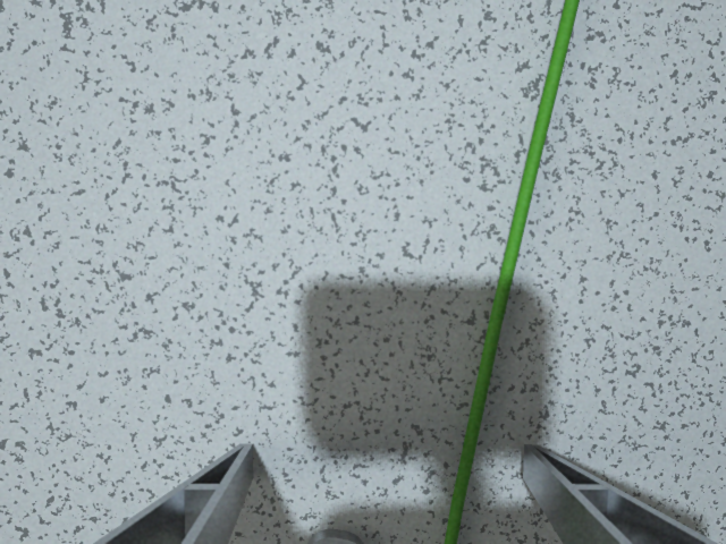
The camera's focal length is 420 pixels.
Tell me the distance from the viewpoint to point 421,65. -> 0.112 m
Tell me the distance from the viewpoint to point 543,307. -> 0.121 m
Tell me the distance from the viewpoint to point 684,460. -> 0.128 m
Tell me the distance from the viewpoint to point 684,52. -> 0.116 m
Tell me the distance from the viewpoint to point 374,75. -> 0.112 m
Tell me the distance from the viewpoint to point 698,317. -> 0.124 m
